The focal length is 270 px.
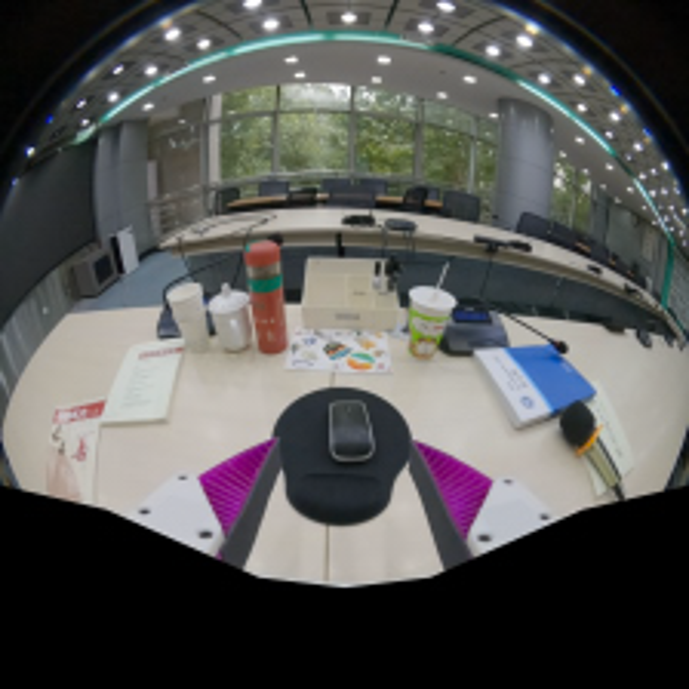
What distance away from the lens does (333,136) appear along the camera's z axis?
381.9 cm

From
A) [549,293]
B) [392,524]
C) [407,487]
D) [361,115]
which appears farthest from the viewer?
[361,115]

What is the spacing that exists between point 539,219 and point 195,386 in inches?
152.29

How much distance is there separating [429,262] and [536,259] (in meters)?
0.890

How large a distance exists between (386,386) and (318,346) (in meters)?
0.174

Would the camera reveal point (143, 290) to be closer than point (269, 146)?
Yes

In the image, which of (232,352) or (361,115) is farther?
(361,115)

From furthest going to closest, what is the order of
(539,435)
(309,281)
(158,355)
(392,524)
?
(309,281) → (158,355) → (539,435) → (392,524)

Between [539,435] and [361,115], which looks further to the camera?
[361,115]

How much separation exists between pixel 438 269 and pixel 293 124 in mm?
4103

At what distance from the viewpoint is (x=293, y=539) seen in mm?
259

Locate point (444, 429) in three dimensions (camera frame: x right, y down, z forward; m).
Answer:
(0.164, 0.140, 0.406)

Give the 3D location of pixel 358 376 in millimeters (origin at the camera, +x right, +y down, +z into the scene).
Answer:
(25, 62, 503)

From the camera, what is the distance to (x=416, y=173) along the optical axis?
4.317 m

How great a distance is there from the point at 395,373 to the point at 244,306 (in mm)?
325

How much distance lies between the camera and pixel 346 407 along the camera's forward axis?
0.421 metres

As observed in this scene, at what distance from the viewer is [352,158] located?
408.4 cm

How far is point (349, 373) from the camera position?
0.510m

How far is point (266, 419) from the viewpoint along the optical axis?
0.414m

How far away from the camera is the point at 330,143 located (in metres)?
3.896

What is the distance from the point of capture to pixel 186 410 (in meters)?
0.411

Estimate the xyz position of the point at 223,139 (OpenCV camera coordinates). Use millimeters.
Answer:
(-2326, -3884, 3571)

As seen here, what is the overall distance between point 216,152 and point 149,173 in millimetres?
1484
